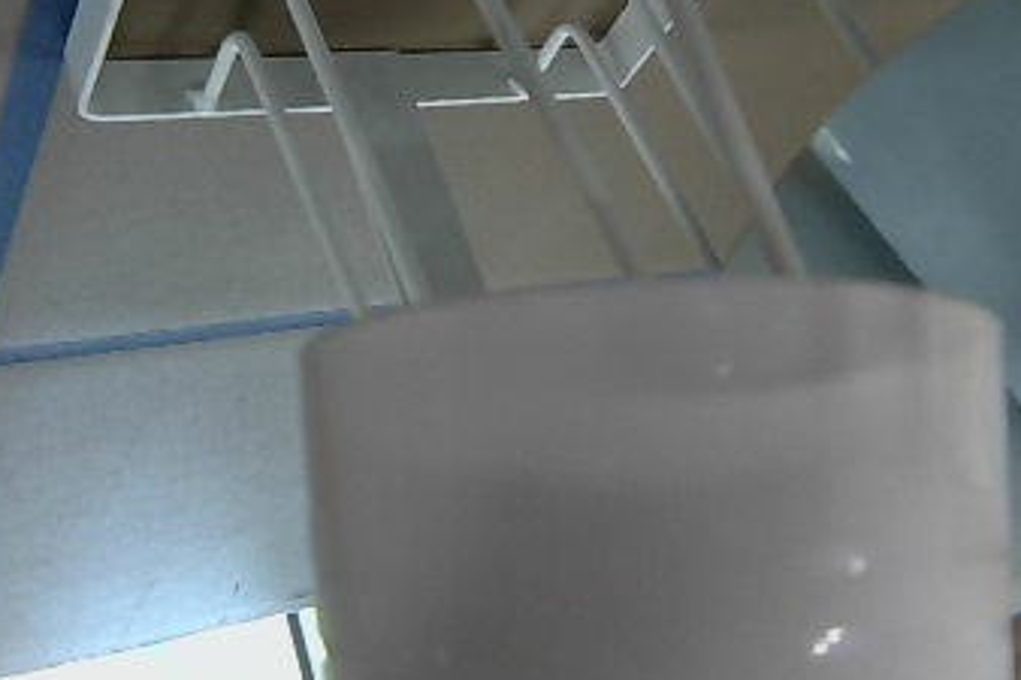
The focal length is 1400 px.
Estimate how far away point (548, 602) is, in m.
0.101
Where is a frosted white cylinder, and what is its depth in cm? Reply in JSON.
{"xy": [657, 542], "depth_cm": 10.0}
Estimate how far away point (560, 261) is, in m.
0.465
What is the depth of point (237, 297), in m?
0.409
